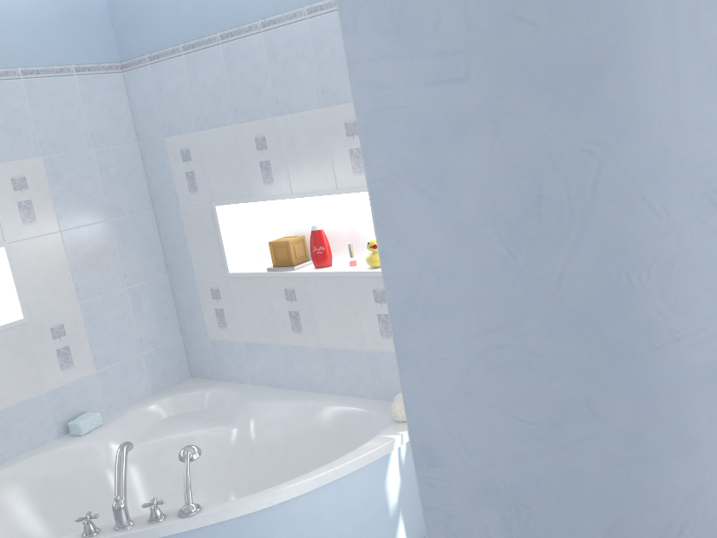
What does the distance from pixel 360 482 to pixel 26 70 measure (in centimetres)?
226

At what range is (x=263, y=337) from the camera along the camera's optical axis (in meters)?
3.58

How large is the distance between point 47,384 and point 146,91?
1413 mm

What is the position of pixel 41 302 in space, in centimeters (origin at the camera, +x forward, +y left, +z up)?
(342, 139, -15)

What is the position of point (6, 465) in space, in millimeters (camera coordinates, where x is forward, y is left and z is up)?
(3245, 1462, -817)

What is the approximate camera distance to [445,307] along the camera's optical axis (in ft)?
1.36

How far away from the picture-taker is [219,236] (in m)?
3.59

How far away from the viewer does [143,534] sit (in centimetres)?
247

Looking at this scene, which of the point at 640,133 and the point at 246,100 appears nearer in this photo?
the point at 640,133

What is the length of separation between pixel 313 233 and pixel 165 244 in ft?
3.16

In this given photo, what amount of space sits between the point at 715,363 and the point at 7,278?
345cm

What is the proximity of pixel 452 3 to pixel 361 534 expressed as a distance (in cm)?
261

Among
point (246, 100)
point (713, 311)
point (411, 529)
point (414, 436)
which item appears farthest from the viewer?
point (246, 100)

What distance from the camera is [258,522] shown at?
2552 millimetres

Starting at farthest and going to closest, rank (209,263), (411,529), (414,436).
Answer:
1. (209,263)
2. (411,529)
3. (414,436)

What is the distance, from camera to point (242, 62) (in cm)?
323

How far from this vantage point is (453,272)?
41cm

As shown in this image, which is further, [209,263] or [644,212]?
[209,263]

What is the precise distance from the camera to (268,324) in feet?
11.6

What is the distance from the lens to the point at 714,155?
0.31 m

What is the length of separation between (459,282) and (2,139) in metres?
3.33

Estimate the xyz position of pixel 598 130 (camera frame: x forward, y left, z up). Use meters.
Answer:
(0.34, -0.11, 0.06)

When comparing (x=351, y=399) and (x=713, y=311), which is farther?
(x=351, y=399)
